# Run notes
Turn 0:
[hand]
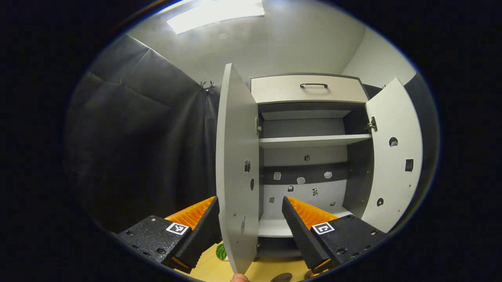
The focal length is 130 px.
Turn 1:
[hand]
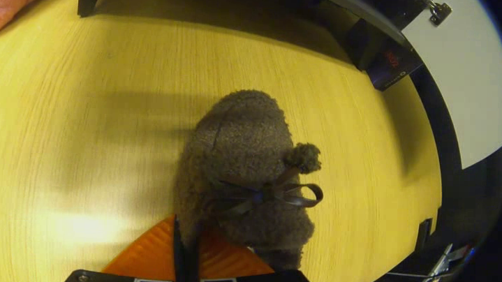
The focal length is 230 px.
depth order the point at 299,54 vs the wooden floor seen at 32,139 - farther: The point at 299,54.
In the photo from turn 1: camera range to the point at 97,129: 0.142 metres.
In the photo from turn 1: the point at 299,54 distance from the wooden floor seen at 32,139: 0.320 metres.
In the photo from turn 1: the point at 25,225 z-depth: 0.092 metres.
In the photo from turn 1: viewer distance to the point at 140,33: 0.188 metres.
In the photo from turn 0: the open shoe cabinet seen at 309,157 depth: 0.589 metres.
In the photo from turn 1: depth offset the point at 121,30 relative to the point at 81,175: 0.052 metres.
